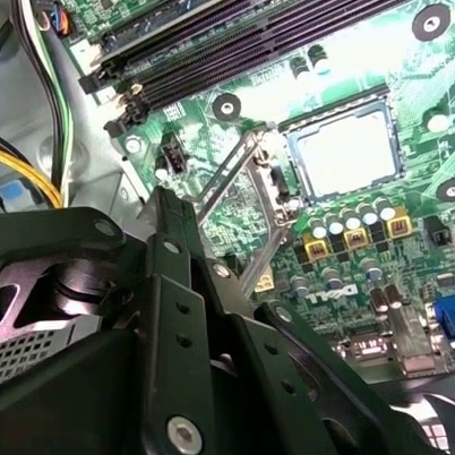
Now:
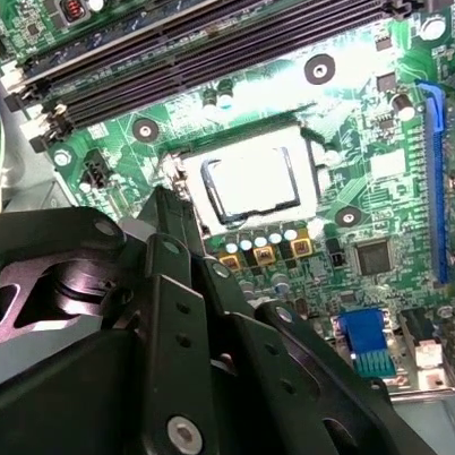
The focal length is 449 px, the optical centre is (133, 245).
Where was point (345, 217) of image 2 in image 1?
[449, 191]
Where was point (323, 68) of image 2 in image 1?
[435, 20]
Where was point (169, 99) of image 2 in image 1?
[255, 70]
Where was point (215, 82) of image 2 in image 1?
[308, 46]
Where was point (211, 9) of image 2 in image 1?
out of view
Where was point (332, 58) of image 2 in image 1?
[447, 7]
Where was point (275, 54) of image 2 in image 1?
[381, 9]
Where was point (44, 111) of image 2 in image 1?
[121, 91]
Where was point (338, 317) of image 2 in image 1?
[434, 303]
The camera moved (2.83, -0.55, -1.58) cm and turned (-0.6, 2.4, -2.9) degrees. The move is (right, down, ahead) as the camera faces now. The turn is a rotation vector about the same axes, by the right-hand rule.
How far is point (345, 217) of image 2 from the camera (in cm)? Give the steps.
Match in image 1: (449, 191)
Lens distortion: small
Without the rotation = (449, 191) rotated by (0.6, -2.4, 2.9) degrees = (424, 203)
Shift in x = 424 − 345 = 79 px
Pixels from centre = 424 − 133 = 291 px
Depth = (focal length × move right − pixels from centre × move ahead) / shift = (449 × 2.83 − 291 × (-1.58)) / 79 = (1270.67 − (-459.78)) / 79 = 1730.45 / 79 = 21.9 cm
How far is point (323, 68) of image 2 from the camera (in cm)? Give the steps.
Match in image 1: (435, 20)
Lens distortion: small
Without the rotation = (435, 20) rotated by (0.6, -2.4, 2.9) degrees = (421, 35)
Shift in x = 421 − 323 = 98 px
Pixels from centre = 421 − 133 = 288 px
Depth = (focal length × move right − pixels from centre × move ahead) / shift = (449 × 2.83 − 288 × (-1.58)) / 98 = (1270.67 − (-455.04)) / 98 = 1725.71 / 98 = 17.6 cm
